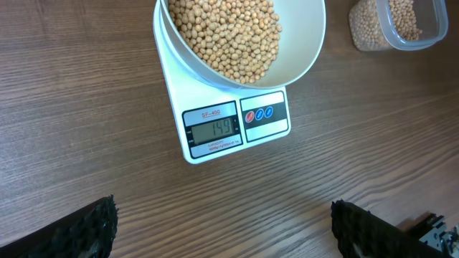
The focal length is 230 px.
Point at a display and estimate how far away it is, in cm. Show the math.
Location: (211, 131)
Edge pixels: (192, 136), (232, 125)
Apparent span = √((232 − 192)² + (136 − 125)²) = 41 px
Physical span ≈ 4.9 cm
Depth = focal length × physical span ÷ apparent span = 230 × 4.9 ÷ 41 = 27.5 cm
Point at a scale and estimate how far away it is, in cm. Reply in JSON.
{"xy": [230, 118], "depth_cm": 27.9}
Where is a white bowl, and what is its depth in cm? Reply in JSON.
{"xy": [302, 13], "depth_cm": 25.6}
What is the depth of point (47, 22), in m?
0.23
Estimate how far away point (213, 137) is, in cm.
27.2
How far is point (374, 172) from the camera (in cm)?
40.6
